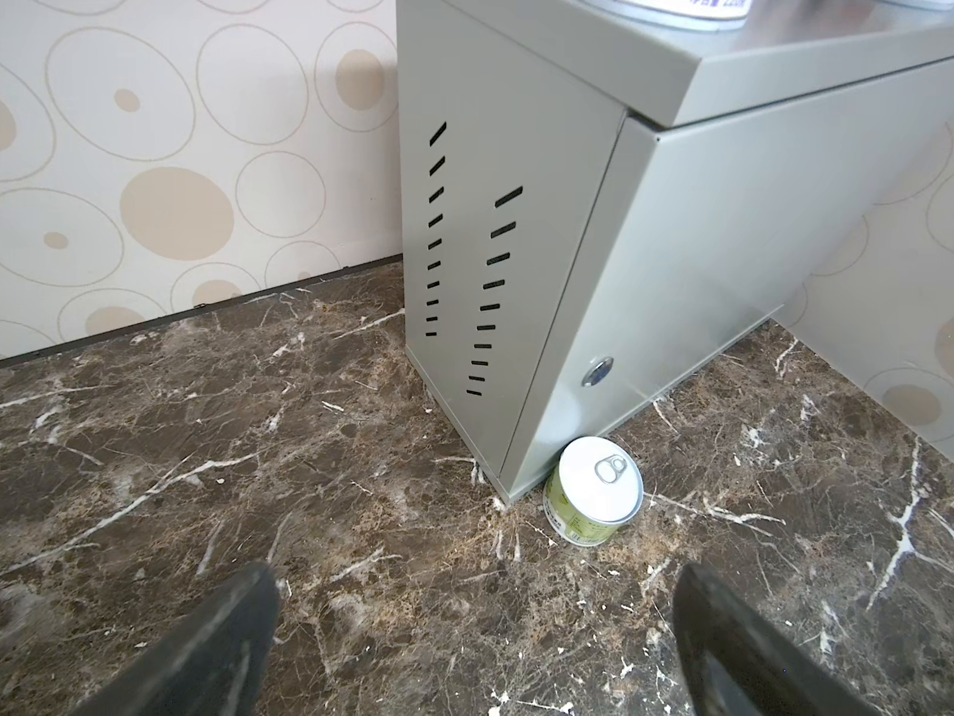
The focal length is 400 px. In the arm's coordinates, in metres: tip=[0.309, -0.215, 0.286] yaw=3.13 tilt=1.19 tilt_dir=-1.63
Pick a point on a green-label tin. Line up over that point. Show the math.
Green-label tin: pixel (592, 503)
Going straight down, the gripper lands at: (432, 691)
Offset right in the image ≈ 0.128 m
Offset up in the image ≈ 0.114 m
Image right, in the arm's axes = (cos(yaw), sin(yaw)) = (cos(3.13), sin(3.13)) = (-1.000, 0.012)
Image up, in the arm's axes = (-sin(yaw), cos(yaw)) = (-0.012, -1.000)
Move = offset right × image right + offset up × image up = 0.128 × (-1.000, 0.012) + 0.114 × (-0.012, -1.000) = (-0.129, -0.112) m
Goal = tip + move = (0.309, -0.215) + (-0.129, -0.112) = (0.180, -0.327) m
Length of the move = √((-0.129)² + (-0.112)²) = 0.171 m
Lined up already (within 0.02 m)? 0.171 ≥ 0.02, so no
